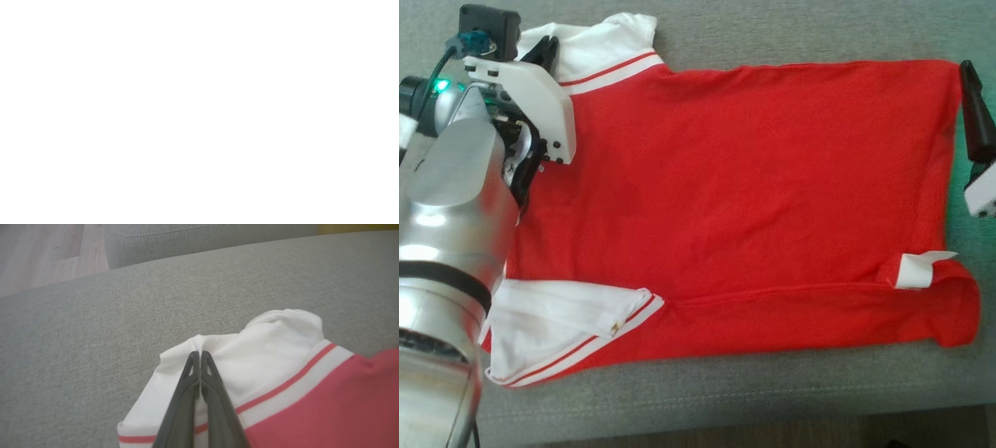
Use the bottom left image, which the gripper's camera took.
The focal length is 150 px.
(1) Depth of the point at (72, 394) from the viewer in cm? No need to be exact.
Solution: about 11 cm
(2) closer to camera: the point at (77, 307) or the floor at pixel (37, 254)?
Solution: the point at (77, 307)
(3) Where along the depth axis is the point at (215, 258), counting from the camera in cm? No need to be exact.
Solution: about 19 cm
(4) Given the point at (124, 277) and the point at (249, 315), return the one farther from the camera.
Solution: the point at (124, 277)
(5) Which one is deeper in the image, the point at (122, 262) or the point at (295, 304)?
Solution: the point at (122, 262)
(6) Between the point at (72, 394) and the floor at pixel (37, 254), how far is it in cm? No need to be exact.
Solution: about 123 cm
